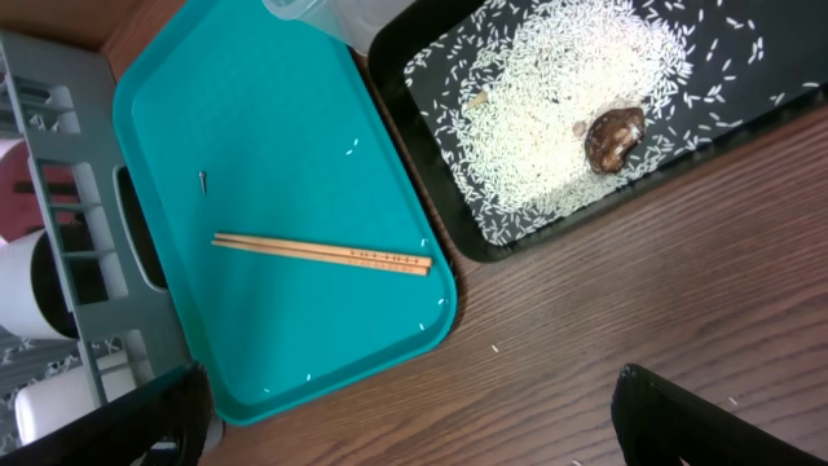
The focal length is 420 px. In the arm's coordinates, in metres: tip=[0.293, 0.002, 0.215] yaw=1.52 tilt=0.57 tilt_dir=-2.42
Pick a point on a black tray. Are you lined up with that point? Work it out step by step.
Black tray: at (795, 34)
Spot straight below the gripper: (541, 271)
Error right in the image ≈ 0.136 m
Error up in the image ≈ 0.140 m
Image right, in the arm's axes = (cos(yaw), sin(yaw)) = (cos(1.52), sin(1.52)) = (0.051, 0.999)
Image up, in the arm's axes = (-sin(yaw), cos(yaw)) = (-0.999, 0.051)
Move = error right · image right + error up · image up = 0.136 · (0.051, 0.999) + 0.140 · (-0.999, 0.051) = (-0.133, 0.143) m
Goal = tip + move = (0.293, 0.002) + (-0.133, 0.143) = (0.160, 0.145) m
Length of the move = √((-0.133)² + 0.143²) = 0.195 m
Lined up (within 0.02 m)? 0.195 ≥ 0.02, so no
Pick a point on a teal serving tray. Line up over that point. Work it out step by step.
Teal serving tray: at (246, 109)
Spot straight below the gripper: (541, 271)
Error right in the image ≈ -0.283 m
Error up in the image ≈ 0.145 m
Image right, in the arm's axes = (cos(yaw), sin(yaw)) = (cos(1.52), sin(1.52)) = (0.051, 0.999)
Image up, in the arm's axes = (-sin(yaw), cos(yaw)) = (-0.999, 0.051)
Move = error right · image right + error up · image up = -0.283 · (0.051, 0.999) + 0.145 · (-0.999, 0.051) = (-0.159, -0.275) m
Goal = tip + move = (0.293, 0.002) + (-0.159, -0.275) = (0.134, -0.273) m
Length of the move = √((-0.159)² + (-0.275)²) = 0.318 m
Lined up already (within 0.02 m)? 0.318 ≥ 0.02, so no
